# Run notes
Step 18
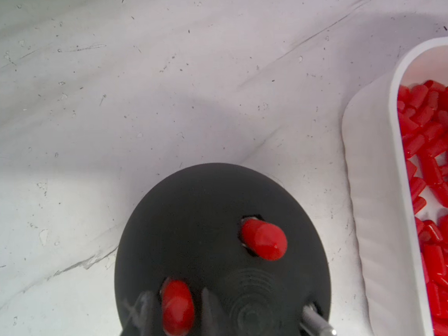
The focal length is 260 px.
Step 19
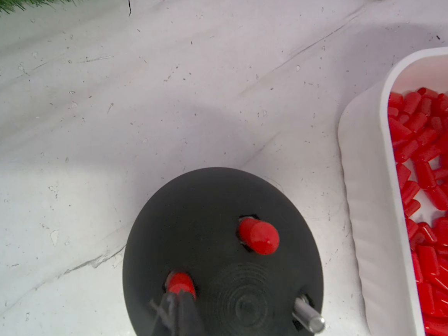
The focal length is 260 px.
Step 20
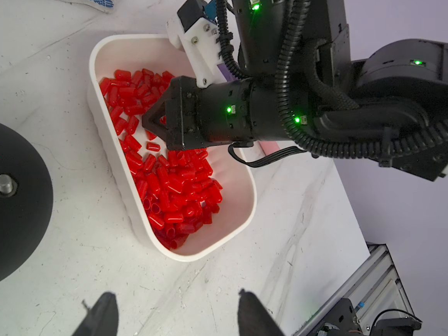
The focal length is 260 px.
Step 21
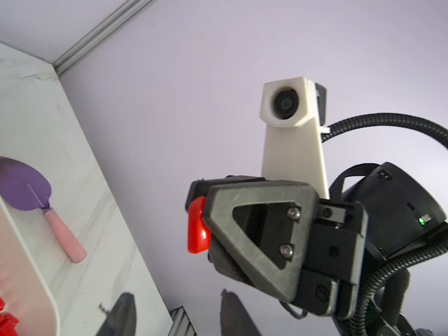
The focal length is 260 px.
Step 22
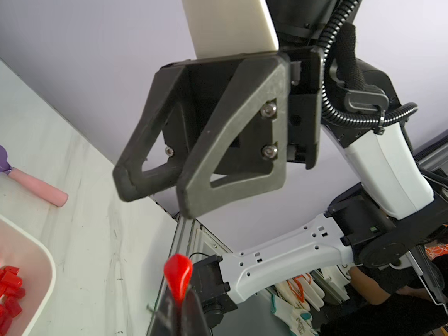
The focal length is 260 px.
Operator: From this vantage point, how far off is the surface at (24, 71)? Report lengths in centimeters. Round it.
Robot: 61
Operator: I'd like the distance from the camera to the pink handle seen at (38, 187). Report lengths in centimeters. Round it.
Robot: 40
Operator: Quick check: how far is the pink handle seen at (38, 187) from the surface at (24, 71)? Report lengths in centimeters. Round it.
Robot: 40
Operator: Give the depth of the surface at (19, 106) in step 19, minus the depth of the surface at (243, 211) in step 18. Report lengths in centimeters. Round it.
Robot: 8
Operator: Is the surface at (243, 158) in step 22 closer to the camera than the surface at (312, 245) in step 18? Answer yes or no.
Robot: no
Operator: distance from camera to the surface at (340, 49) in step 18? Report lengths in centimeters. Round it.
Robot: 26
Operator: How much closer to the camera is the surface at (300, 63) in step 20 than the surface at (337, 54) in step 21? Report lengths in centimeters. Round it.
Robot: 43
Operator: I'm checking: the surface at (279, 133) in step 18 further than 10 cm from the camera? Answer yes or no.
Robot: yes
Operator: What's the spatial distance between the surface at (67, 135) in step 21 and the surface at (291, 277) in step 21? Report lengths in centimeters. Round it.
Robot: 59
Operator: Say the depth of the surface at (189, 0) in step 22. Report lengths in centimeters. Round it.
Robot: 14
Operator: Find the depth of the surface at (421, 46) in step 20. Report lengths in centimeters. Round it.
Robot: 19
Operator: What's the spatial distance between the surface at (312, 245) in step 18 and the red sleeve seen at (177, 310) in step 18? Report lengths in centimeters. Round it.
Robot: 7
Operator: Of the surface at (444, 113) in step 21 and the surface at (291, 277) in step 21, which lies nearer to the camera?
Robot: surface at (291, 277) in step 21
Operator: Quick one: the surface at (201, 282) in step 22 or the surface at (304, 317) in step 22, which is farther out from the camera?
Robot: surface at (304, 317) in step 22
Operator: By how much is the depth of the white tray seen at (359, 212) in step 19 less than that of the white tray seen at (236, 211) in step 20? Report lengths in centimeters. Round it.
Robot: 11
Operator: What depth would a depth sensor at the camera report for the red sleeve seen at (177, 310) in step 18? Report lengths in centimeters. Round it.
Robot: 9
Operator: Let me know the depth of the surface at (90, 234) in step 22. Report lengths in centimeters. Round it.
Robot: 46
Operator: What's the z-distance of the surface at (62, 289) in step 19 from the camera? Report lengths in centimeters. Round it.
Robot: 20
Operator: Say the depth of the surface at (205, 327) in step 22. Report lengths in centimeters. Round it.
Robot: 8
